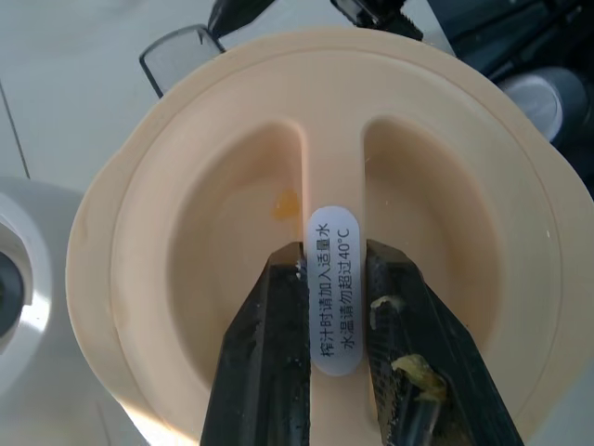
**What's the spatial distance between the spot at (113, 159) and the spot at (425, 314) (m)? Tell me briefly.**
They're about 0.091 meters apart.

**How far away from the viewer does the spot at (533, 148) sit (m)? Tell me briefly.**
Its depth is about 0.104 meters.

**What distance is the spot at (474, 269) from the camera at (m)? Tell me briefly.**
Around 0.105 meters.

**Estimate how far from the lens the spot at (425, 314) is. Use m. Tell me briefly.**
Approximately 0.067 meters.

